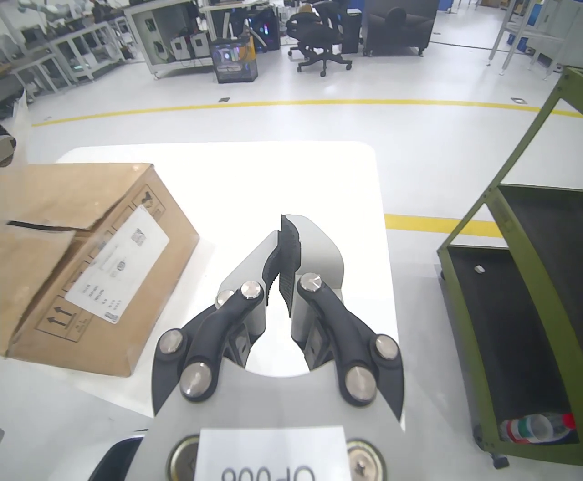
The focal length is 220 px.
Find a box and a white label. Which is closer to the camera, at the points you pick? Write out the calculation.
Box: at (69, 255), depth ≈ 21.0 cm
White label: at (117, 268), depth ≈ 25.5 cm
Depths: 21.0 < 25.5
Closer to the camera: box
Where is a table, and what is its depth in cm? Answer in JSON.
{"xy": [282, 182], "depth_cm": 47.7}
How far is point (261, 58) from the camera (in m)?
2.95
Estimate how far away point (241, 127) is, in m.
1.85
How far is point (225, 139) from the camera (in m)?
1.77
